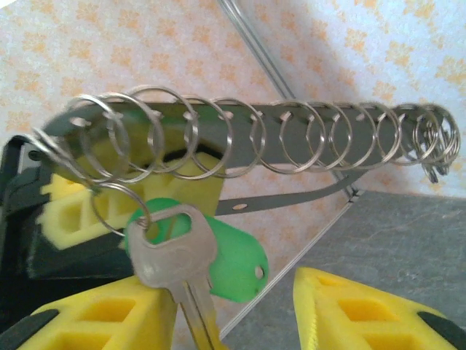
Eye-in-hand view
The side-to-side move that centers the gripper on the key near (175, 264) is 1.7 cm to the left.
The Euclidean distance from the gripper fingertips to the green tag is 0.4 cm.
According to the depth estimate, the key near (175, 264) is 7.7 cm from the camera.
